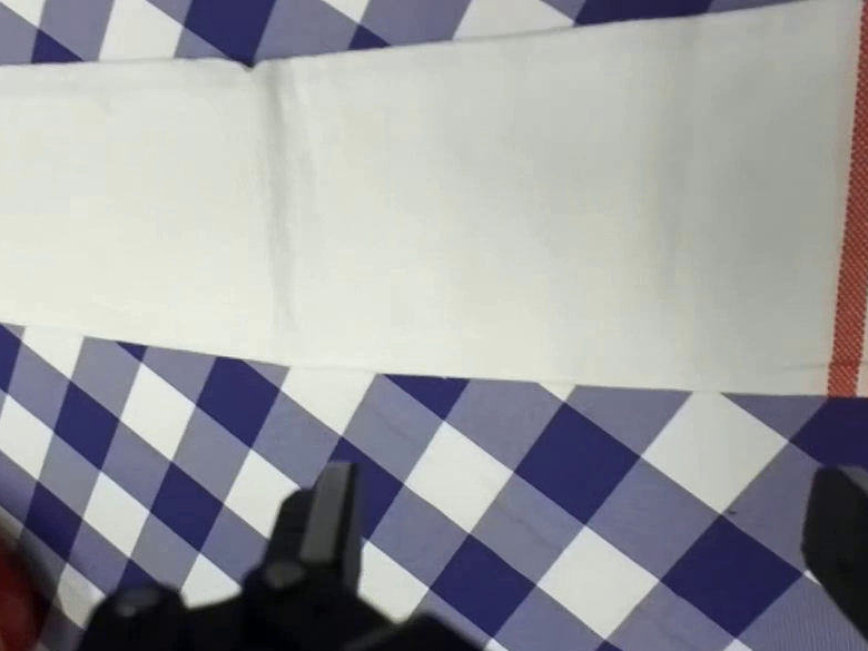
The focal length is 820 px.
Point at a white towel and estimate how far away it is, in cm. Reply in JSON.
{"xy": [785, 198], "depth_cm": 30.0}
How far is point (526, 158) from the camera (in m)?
0.334
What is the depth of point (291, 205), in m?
0.385
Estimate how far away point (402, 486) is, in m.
0.416
